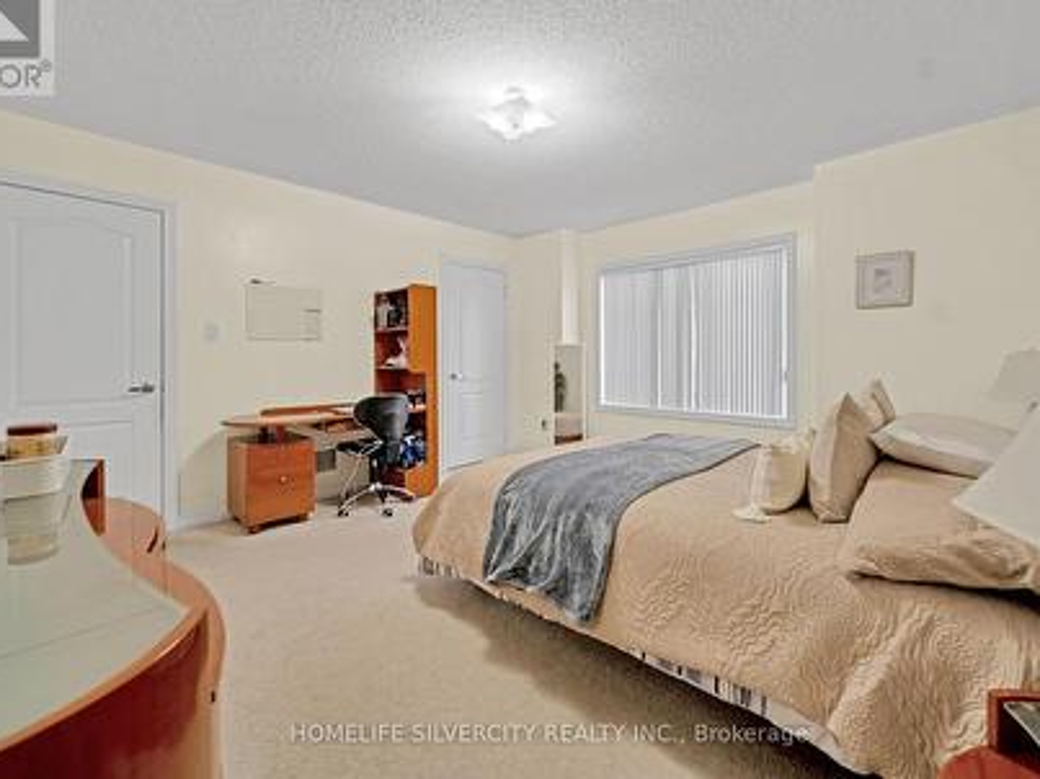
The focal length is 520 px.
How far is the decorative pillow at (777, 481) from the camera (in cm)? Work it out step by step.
Edge pixels: (796, 432), (762, 520)
True size ≈ 33.3 cm
Apparent size = √((796 − 762)² + (520 − 432)²) = 94 px
Depth = focal length × true size ÷ apparent size = 520 × 33.3 ÷ 94 = 184.2 cm
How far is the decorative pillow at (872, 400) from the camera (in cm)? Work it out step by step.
Edge pixels: (864, 383), (891, 422)
True size ≈ 22.2 cm
Apparent size = √((891 − 864)² + (422 − 383)²) = 47 px
Depth = focal length × true size ÷ apparent size = 520 × 22.2 ÷ 47 = 245.6 cm
